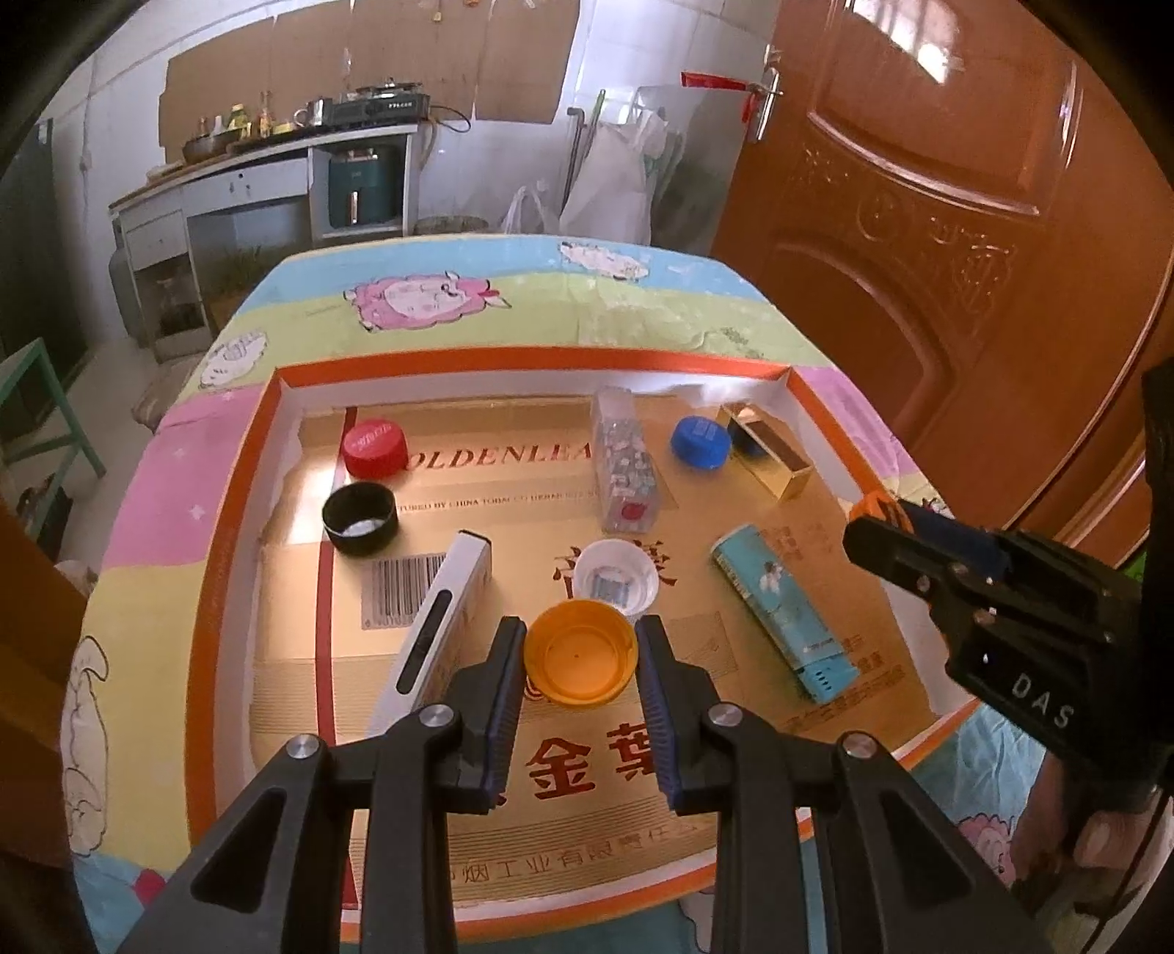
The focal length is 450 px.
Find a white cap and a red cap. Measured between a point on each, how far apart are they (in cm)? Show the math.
White cap: pixel (614, 576), depth: about 16.3 cm
Red cap: pixel (375, 447), depth: about 18.0 cm
Offset across the image: about 11.4 cm
Depth offset = 18.0 - 16.3 = 1.7 cm
Distance = sqrt(offset across the image^2 + depth offset^2) = sqrt(11.4^2 + 1.7^2) = 11.5 cm
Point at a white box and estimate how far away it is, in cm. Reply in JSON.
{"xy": [439, 617], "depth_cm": 12.4}
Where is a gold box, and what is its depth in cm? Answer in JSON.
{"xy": [767, 459], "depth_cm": 21.2}
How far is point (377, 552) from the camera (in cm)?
16.0
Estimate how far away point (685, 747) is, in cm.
7.3
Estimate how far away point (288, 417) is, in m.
0.19
